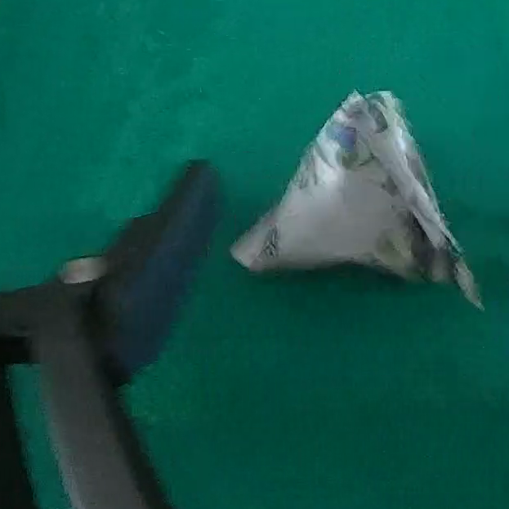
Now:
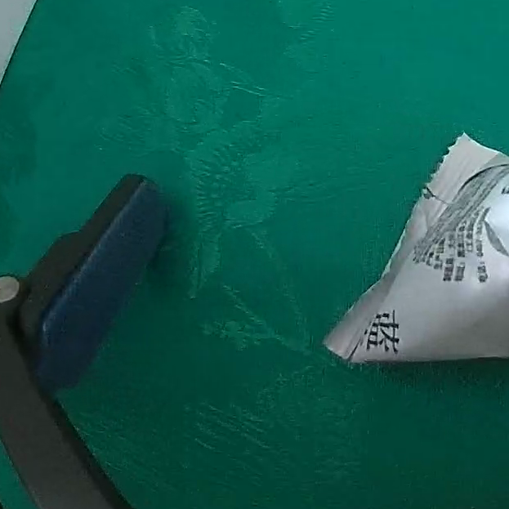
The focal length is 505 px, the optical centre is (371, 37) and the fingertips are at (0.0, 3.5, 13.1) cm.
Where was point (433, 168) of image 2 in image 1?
[326, 118]
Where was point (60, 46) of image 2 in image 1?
[24, 18]
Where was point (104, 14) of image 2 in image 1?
out of view
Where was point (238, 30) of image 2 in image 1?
[173, 5]
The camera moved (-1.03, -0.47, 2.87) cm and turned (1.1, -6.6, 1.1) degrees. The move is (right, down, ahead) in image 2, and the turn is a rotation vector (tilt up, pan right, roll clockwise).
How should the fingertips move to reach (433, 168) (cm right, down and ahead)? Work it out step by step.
Same point in image 1: (326, 118)
Lens distortion: small
Without the rotation = (326, 118) rotated by (-1.1, 6.6, -1.1) degrees = (386, 128)
Disparity in x = 386 - 433 = -47 px
Pixels from centre = 386 - 371 = 15 px
Depth = (focal length · move right - pixels from centre · move ahead) / disparity = (505 · (-1.03) - 15 · 2.87) / (-47) = (-520.15 - 43.05) / (-47) = -563.2 / (-47) = 12.0 cm
Right of the camera = (x - centre x) · depth / focal length = (433 - 371) · 12.0 / 505 = 1.5 cm
Down from the camera = (y - centre y) · depth / focal length = (168 - 37) · 12.0 / 505 = 3.1 cm
From the fingertips = (right, down, depth) - fingertips = (1.5, 3.1, 12.0) - (0.0, 3.5, 13.1) = (1.5, -0.4, -1.1) cm
Would closing now pinch that exact spot? yes
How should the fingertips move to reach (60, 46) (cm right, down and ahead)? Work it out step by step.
Same point in image 1: (24, 18)
Lens distortion: too large to triangulate
Depth by eye ≈ 13.8 cm
Right of the camera ≈ -9.9 cm
Down from the camera ≈ 0.3 cm
From the fingertips = (right, down, depth) - fingertips = (-9.9, 0.3, 13.8) - (0.0, 3.5, 13.1) = (-9.9, -3.2, 0.7) cm
Would closing now pinch that exact spot? no
